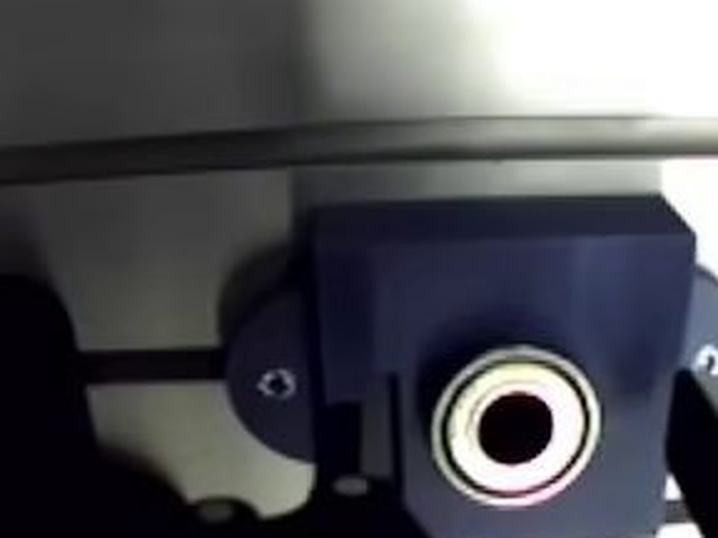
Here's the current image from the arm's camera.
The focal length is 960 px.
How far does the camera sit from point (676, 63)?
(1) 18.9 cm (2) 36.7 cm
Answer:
(1)
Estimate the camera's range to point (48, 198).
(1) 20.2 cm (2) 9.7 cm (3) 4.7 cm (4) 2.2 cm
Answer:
(1)
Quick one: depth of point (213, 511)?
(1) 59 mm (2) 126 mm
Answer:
(2)
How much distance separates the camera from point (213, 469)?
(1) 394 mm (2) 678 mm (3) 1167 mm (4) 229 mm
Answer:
(4)
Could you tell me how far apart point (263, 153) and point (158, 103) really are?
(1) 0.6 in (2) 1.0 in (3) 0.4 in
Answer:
(2)
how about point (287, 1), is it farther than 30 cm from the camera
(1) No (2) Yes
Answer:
(1)
